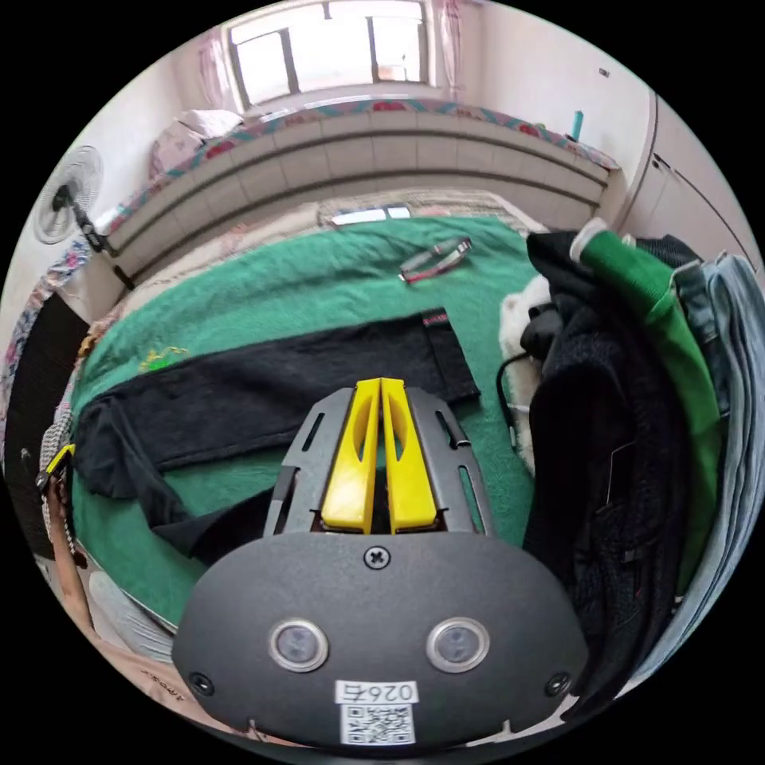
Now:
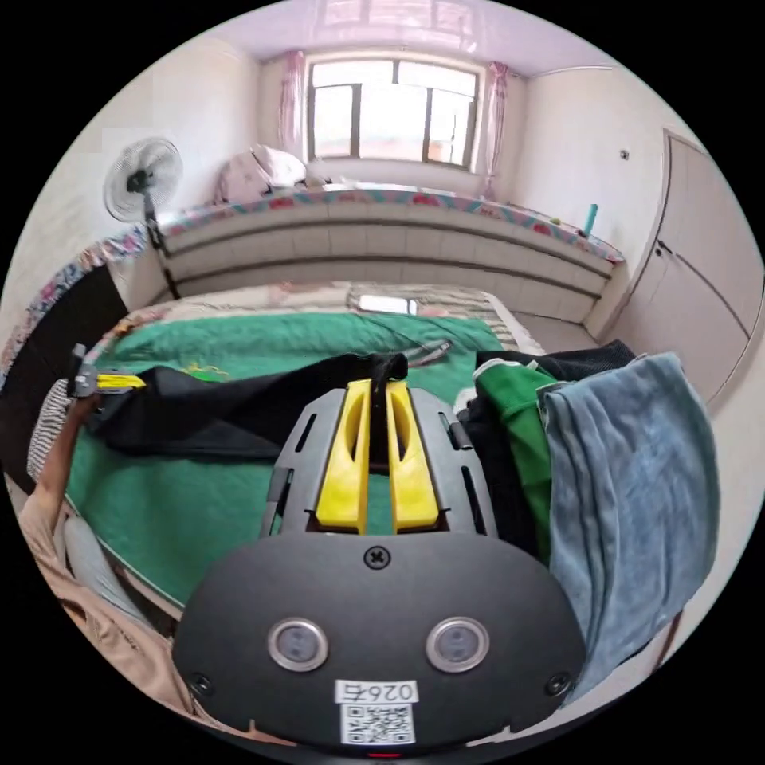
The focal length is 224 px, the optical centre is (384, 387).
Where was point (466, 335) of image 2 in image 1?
[484, 232]
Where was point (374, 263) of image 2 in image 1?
[343, 186]
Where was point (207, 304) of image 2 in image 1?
[159, 281]
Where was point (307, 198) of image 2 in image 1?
[247, 134]
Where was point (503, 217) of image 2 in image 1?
[483, 117]
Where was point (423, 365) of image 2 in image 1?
[440, 274]
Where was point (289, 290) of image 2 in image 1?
[245, 231]
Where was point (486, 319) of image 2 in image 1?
[499, 217]
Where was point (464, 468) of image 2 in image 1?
on the gripper
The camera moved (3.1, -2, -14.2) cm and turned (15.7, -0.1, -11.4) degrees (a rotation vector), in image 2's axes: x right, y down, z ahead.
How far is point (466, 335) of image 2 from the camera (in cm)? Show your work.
Match in image 1: (484, 232)
Lens distortion: too large to triangulate
Depth by eye ≈ 58.2 cm
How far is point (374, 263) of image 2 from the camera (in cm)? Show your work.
Match in image 1: (343, 186)
Lens distortion: too large to triangulate
Depth by eye ≈ 128.2 cm
